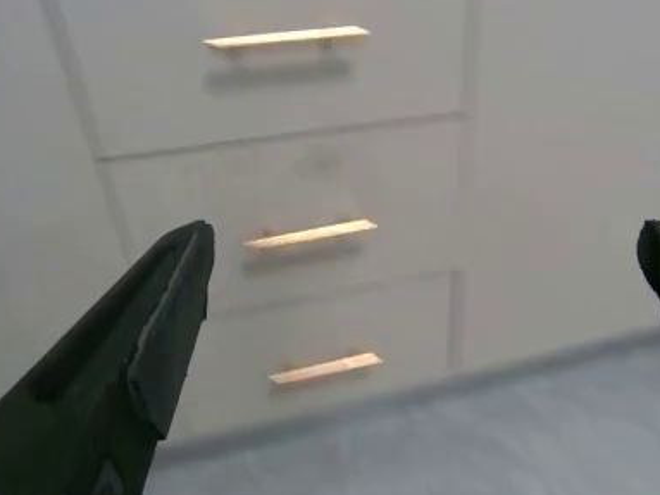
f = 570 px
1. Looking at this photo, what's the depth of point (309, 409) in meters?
0.931
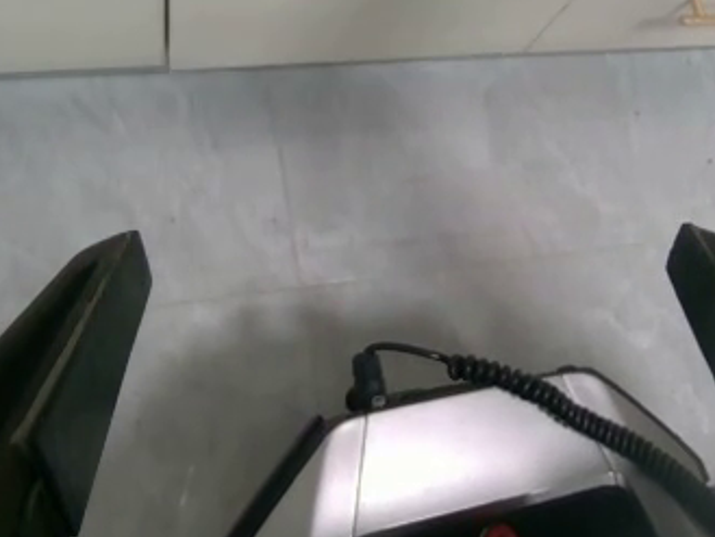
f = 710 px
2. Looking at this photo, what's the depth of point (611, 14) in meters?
0.777
